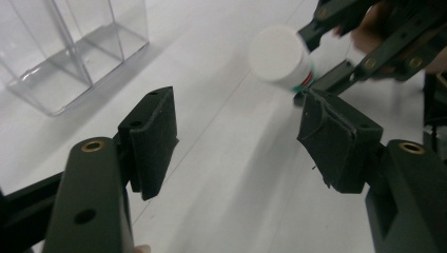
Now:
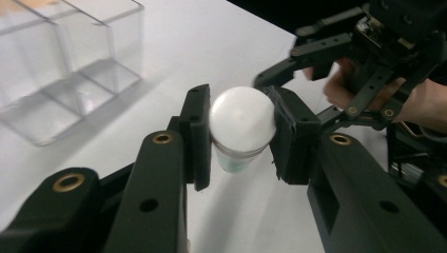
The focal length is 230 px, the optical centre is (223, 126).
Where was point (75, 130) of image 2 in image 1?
[85, 99]
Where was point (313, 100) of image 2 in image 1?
[337, 57]
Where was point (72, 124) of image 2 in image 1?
[81, 93]
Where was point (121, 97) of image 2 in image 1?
[129, 63]
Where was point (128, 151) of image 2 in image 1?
hidden
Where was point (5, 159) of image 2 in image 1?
[22, 130]
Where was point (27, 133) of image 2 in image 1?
[40, 103]
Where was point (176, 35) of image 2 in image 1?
out of view
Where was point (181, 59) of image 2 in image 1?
[190, 19]
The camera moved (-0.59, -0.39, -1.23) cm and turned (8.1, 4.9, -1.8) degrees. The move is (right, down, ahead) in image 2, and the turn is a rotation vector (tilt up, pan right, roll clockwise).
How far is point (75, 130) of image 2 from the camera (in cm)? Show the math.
Match in image 1: (85, 99)
Lens distortion: small
Corrected for the turn = (85, 99) rotated by (-8.1, -4.9, 1.8) degrees = (58, 126)
Parallax in x = 58 - 75 = -17 px
Pixels from centre = 58 - 223 = -165 px
Depth = (focal length · move right - pixels from centre · move ahead) / parallax = (230 · (-0.59) - (-165) · (-1.23)) / (-17) = (-135.7 - 202.95) / (-17) = -338.65 / (-17) = 19.9 cm
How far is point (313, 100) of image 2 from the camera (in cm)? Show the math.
Match in image 1: (337, 57)
Lens distortion: small
Corrected for the turn = (337, 57) rotated by (-8.1, -4.9, 1.8) degrees = (312, 96)
Parallax in y = 96 - 100 = -4 px, too small to triangulate
Estimated depth ≈ 33.7 cm
